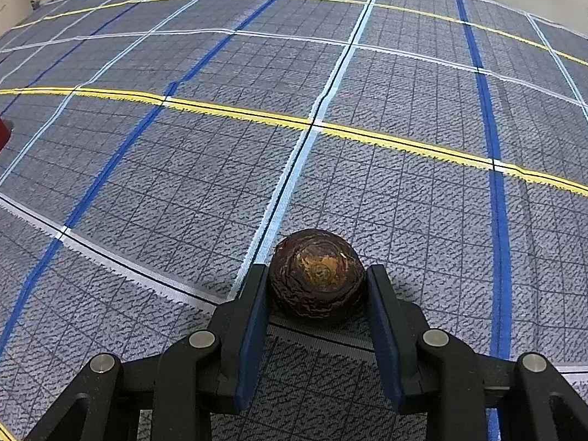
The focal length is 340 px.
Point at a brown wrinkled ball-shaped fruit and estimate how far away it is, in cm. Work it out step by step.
Location: (316, 273)
Edges: (271, 271), (365, 277)
Size in the image = sqrt((365 - 271)**2 + (277 - 271)**2) = 94 px
Real size ~ 3.2 cm
Distance = focal length * real size / size in the image = 340 * 3.2 / 94 = 11.6 cm
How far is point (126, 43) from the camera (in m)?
0.276
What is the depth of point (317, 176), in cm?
16.3
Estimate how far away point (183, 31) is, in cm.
28.3
